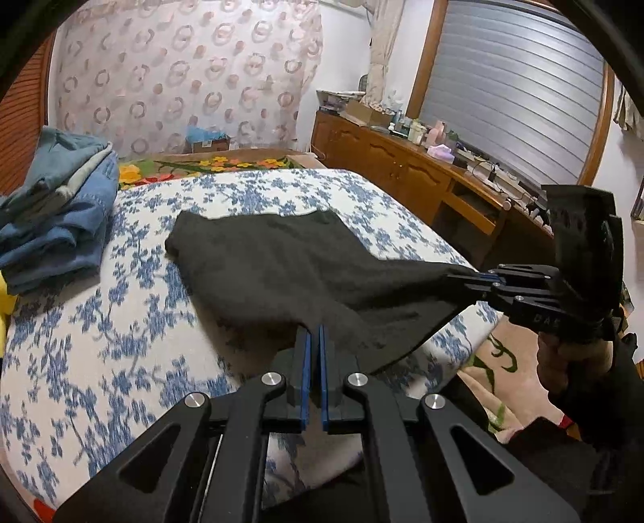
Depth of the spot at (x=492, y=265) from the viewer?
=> 76.1 cm
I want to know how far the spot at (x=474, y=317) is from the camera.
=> 27.8 cm
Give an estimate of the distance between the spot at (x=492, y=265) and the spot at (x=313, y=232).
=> 79.7 cm
